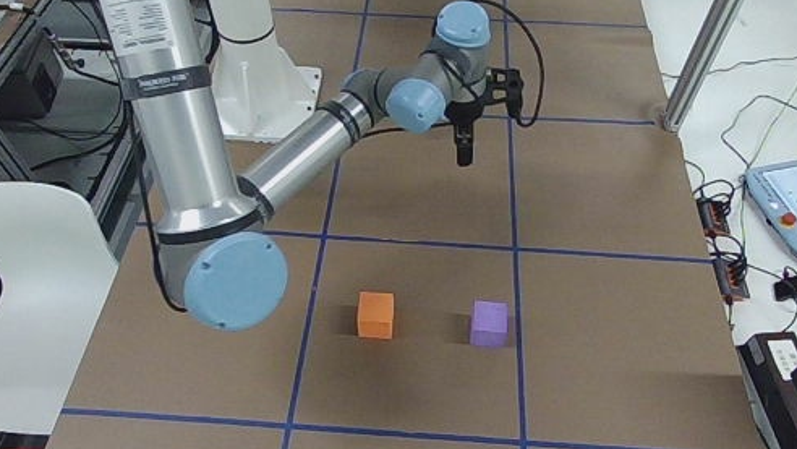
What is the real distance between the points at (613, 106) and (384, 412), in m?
0.966
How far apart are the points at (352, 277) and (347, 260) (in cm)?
4.7
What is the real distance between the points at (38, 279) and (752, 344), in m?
1.736
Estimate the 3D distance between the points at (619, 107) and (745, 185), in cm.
35.8
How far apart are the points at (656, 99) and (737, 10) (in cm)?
35.8
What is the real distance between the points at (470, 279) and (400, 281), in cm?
13.9
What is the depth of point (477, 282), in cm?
118.9
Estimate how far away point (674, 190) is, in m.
1.325
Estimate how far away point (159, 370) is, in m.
1.076
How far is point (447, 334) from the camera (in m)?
1.118
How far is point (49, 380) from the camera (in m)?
1.483
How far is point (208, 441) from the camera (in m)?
1.004
